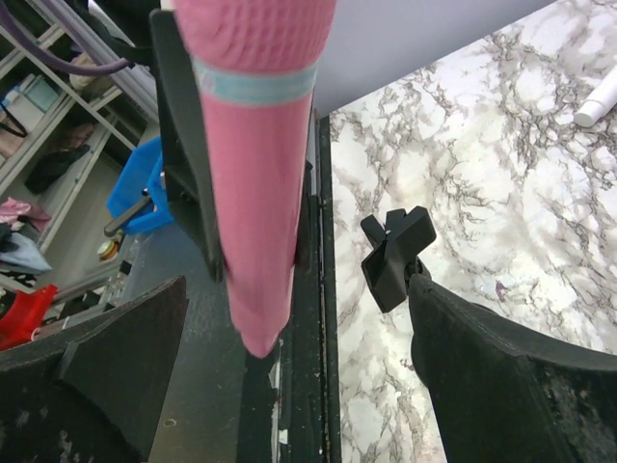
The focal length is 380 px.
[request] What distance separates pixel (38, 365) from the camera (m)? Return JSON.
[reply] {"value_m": 0.070}
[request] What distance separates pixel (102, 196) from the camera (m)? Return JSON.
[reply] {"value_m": 2.535}
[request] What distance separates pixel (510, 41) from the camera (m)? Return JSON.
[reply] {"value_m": 0.662}
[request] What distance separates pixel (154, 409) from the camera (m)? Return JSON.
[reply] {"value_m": 0.118}
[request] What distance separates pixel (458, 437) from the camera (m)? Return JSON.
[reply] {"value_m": 0.101}
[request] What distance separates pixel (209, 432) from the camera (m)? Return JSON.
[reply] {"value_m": 0.516}
